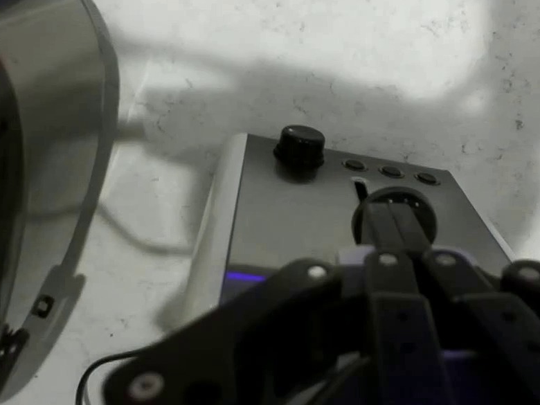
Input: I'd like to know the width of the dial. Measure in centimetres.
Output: 2.6 cm.
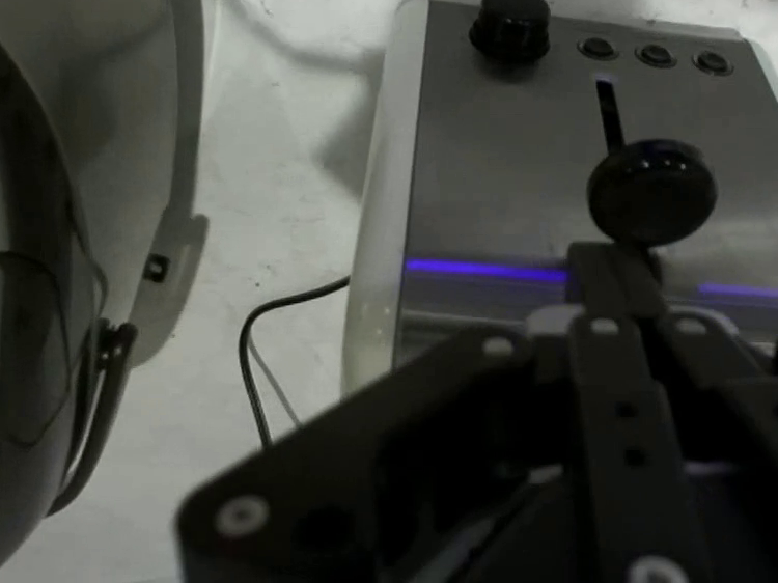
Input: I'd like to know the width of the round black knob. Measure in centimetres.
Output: 3.2 cm.
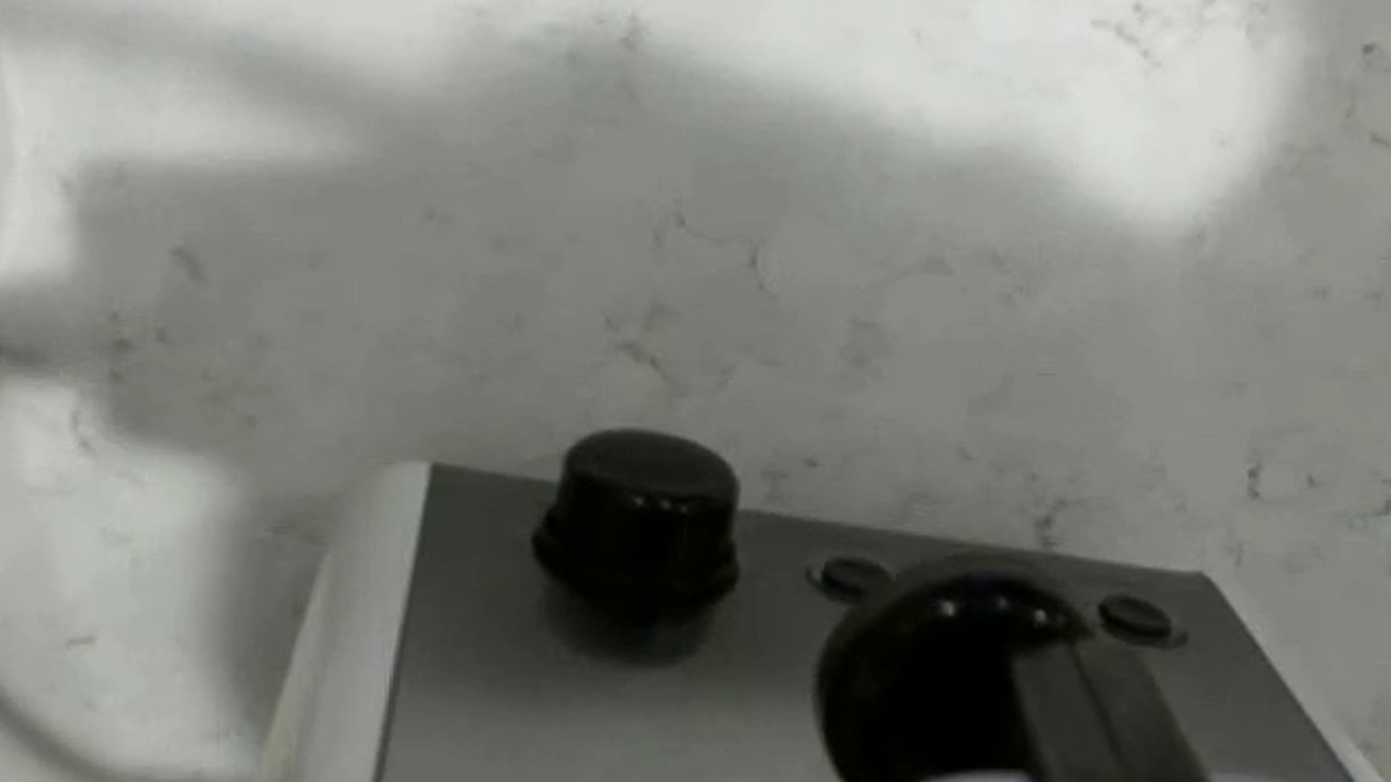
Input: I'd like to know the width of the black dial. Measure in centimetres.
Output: 3.0 cm.
